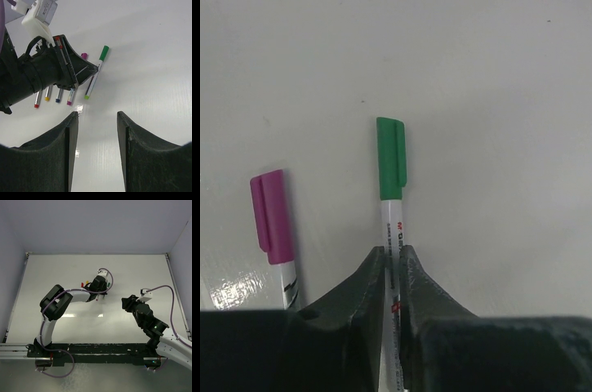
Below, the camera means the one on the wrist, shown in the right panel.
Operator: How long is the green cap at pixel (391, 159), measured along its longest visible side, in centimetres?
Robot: Looks like 4 centimetres.
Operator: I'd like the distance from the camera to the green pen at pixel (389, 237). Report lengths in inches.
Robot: Depth: 6 inches.
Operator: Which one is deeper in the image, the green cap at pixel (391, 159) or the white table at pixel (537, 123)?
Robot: The white table, I'd say.
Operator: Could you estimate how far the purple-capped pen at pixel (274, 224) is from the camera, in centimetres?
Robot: The camera is 14 centimetres from the purple-capped pen at pixel (274, 224).
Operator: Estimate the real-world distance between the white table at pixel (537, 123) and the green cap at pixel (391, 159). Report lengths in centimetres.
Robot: About 9 centimetres.
